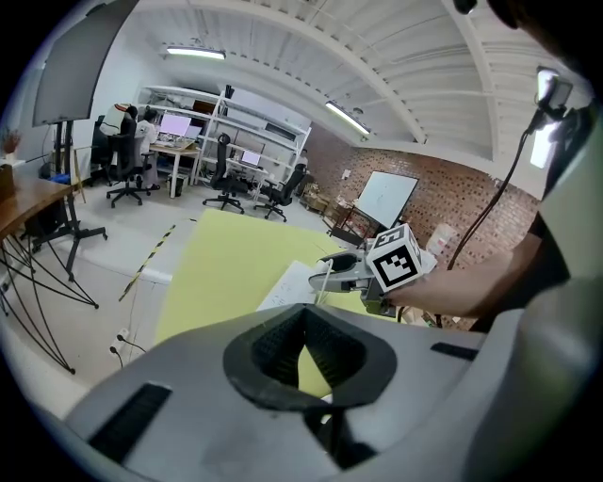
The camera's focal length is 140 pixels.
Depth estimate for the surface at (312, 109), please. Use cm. About 280.6 cm from the camera.
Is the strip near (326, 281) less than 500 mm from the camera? yes
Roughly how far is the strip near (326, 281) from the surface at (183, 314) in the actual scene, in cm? approx 25.3 cm
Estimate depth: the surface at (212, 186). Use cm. Roughly 184.6 cm from the viewpoint.
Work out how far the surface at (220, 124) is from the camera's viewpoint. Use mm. I'd estimate 2467 mm.
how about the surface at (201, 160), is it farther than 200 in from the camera no
